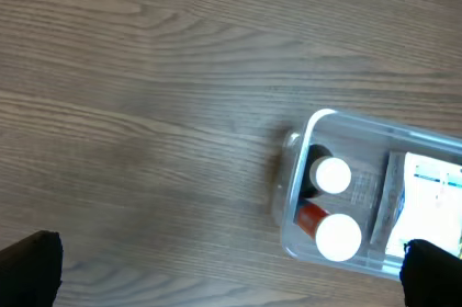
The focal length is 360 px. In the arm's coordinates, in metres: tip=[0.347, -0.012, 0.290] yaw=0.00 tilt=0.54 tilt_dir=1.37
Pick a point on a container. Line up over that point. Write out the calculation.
Container: pixel (359, 137)
Spot straight below the gripper: (196, 175)
Offset right in the image ≈ 0.187 m
Offset up in the image ≈ 0.044 m
Image right, in the arm's axes = (cos(yaw), sin(yaw)) = (cos(0.00), sin(0.00)) = (1.000, 0.000)
Image up, in the arm's axes = (-sin(yaw), cos(yaw)) = (0.000, 1.000)
Move = offset right × image right + offset up × image up = 0.187 × (1.000, 0.000) + 0.044 × (0.000, 1.000) = (0.187, 0.044) m
New position = tip + move = (0.347, -0.012) + (0.187, 0.044) = (0.534, 0.032) m
Length of the move = √(0.187² + 0.044²) = 0.192 m
Lined up to begin with (within 0.02 m)? 0.192 ≥ 0.02, so no
